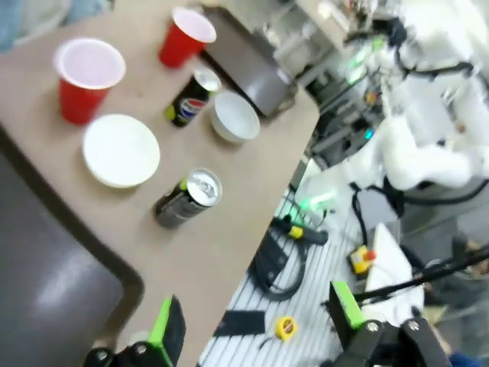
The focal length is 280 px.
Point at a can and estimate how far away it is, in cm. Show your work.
Position in the image: (197, 193)
Edge pixels: (175, 186), (199, 213)
Size in pixels = sqrt((199 - 175)^2 + (213 - 186)^2) = 36 px
Physical size ≈ 4.2 cm
Depth = focal length * physical size / size in pixels = 280 * 4.2 / 36 = 32.7 cm
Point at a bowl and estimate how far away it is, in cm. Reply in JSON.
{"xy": [121, 149], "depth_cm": 36.3}
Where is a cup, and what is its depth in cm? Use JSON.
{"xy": [89, 64], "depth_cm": 31.2}
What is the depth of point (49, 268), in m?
0.28
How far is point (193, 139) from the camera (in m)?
0.48
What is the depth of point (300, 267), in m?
0.76
